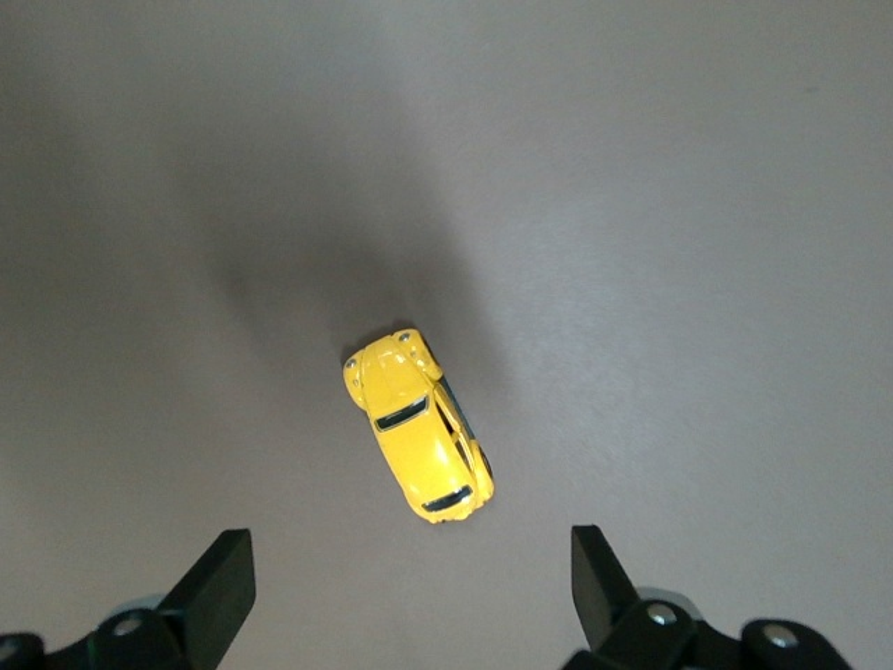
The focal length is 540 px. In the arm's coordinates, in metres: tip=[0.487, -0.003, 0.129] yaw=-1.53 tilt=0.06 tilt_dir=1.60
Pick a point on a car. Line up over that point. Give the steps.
Car: at (419, 426)
Where the gripper would land: (436, 438)
Offset right in the image: about -0.009 m
Offset up in the image: about 0.006 m
Image right, in the arm's axes = (cos(yaw), sin(yaw)) = (cos(-1.53), sin(-1.53)) = (0.041, -0.999)
Image up, in the arm's axes = (-sin(yaw), cos(yaw)) = (0.999, 0.041)
Move = offset right * image right + offset up * image up = -0.009 * (0.041, -0.999) + 0.006 * (0.999, 0.041) = (0.006, 0.009) m
Target = tip + move = (0.487, -0.003) + (0.006, 0.009) = (0.493, 0.006) m
Distance to move = sqrt(0.006^2 + 0.009^2) = 0.011 m
Lined up before moving (within 0.02 m)? 0.011 < 0.02, so yes
